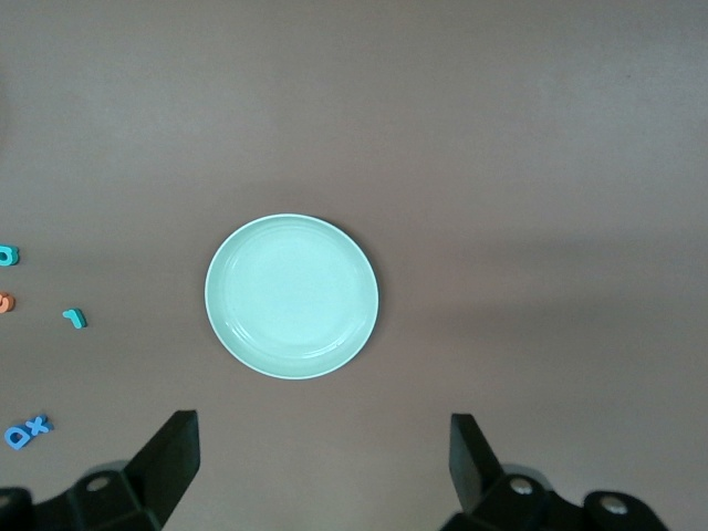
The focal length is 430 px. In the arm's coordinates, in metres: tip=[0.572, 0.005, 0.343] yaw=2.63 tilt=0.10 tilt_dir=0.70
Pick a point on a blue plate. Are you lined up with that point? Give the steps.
Blue plate: at (291, 292)
Spot straight below the gripper: (354, 259)
Error right in the picture ≈ -0.076 m
Error up in the picture ≈ -0.043 m
Picture right, in the arm's axes = (cos(yaw), sin(yaw)) = (cos(2.63), sin(2.63)) = (-0.872, 0.490)
Picture up, in the arm's axes = (-sin(yaw), cos(yaw)) = (-0.490, -0.872)
Move = error right × picture right + error up × picture up = -0.076 × (-0.872, 0.490) + (-0.043) × (-0.490, -0.872) = (0.087, 0.000) m
New position = tip + move = (0.572, 0.005) + (0.087, 0.000) = (0.659, 0.005) m
Length of the move = √(0.087² + 0.000²) = 0.087 m
Lined up (within 0.02 m)? 0.087 ≥ 0.02, so no
